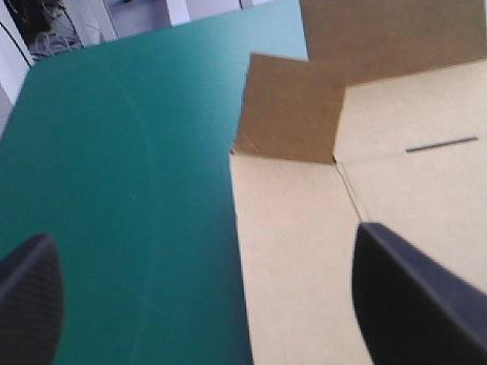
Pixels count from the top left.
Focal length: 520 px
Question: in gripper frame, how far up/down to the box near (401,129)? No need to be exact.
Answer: It's 100 mm down in the gripper's frame.

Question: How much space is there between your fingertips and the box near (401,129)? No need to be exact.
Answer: I estimate 410 mm.

